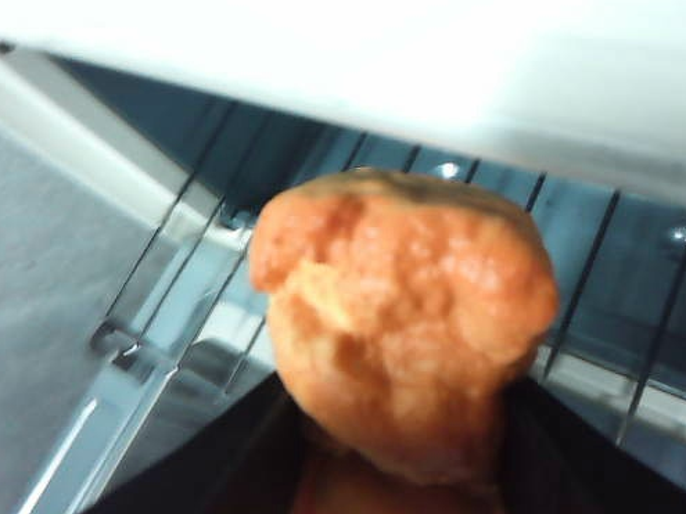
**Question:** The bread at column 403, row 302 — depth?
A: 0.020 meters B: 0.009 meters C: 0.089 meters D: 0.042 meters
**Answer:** C

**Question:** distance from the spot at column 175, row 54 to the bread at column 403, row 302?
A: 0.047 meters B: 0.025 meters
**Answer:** A

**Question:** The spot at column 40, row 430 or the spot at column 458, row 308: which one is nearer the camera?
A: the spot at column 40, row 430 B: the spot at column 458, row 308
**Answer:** B

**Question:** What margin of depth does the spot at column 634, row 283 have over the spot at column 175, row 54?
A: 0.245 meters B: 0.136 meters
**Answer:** B

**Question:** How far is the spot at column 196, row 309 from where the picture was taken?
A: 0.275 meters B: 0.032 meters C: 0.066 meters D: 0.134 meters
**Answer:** A

